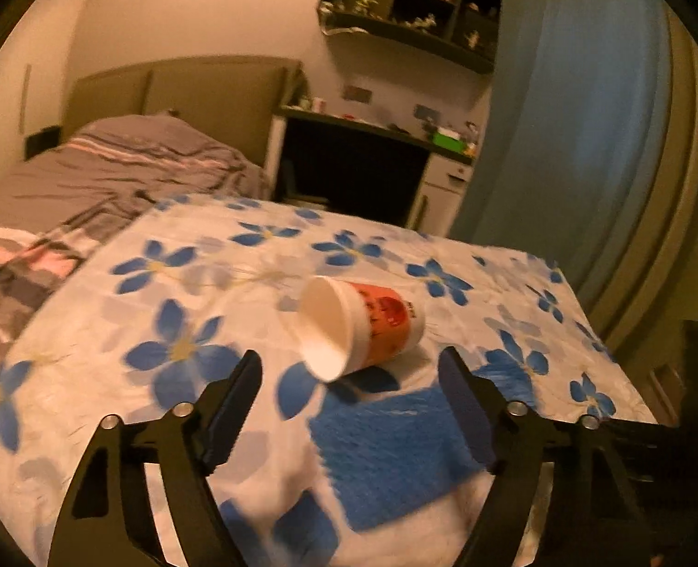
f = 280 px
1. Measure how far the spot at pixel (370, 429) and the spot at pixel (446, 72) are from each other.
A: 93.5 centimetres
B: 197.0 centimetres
B
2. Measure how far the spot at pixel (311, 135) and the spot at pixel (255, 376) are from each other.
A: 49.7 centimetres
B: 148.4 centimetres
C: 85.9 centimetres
B
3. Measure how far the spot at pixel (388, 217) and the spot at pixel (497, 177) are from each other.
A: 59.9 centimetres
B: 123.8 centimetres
A
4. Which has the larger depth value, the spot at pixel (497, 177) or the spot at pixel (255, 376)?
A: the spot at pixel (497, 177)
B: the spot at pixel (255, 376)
A
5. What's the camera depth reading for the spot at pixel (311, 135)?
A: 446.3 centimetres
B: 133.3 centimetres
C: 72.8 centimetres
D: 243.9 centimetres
B
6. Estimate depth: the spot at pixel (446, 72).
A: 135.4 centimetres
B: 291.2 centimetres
A
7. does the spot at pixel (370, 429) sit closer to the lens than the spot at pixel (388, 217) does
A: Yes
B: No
A
